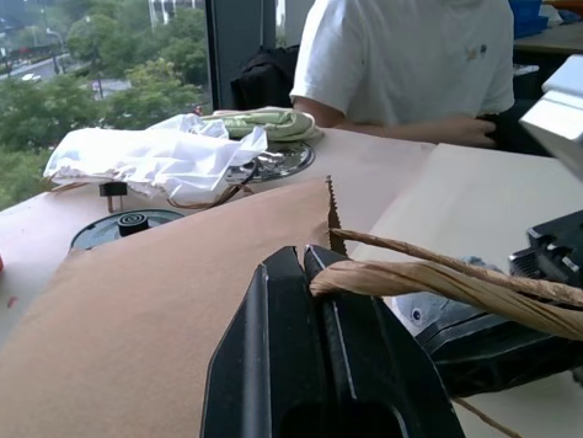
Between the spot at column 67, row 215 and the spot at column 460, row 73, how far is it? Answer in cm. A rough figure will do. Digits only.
77
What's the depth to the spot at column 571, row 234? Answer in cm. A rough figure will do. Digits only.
18
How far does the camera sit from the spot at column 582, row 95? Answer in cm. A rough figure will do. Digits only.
15
